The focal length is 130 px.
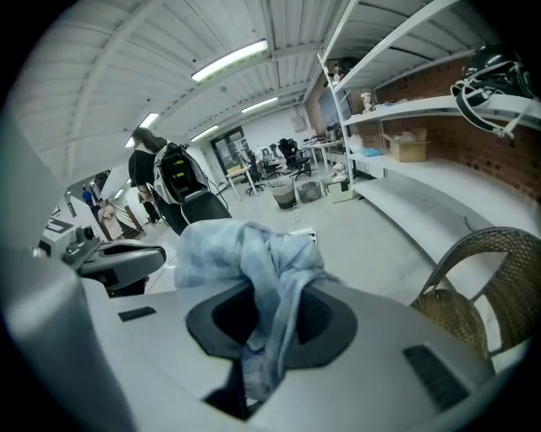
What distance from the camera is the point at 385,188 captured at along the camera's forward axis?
128.0 cm

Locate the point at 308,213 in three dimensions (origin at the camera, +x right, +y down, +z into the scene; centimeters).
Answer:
(47.4, 1.9, 173.7)

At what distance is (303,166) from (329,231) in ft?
9.95

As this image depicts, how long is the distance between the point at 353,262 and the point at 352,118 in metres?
1.44

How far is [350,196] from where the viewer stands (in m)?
1.68

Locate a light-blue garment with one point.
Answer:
(253, 261)

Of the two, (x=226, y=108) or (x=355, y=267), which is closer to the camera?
(x=355, y=267)

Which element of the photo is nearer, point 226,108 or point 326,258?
point 326,258

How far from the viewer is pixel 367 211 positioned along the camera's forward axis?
1342 millimetres

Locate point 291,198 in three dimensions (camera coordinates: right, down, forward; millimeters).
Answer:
(261, -221, 2010)

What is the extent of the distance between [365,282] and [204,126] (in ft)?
18.81

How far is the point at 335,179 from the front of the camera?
1.92 m

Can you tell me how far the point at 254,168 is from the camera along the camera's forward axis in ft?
11.02

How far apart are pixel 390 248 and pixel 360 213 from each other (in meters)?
0.61

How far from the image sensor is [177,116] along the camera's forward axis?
2.46 meters

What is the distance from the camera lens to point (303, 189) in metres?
2.02

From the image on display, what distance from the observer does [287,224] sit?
5.529ft

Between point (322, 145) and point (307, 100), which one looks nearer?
point (322, 145)
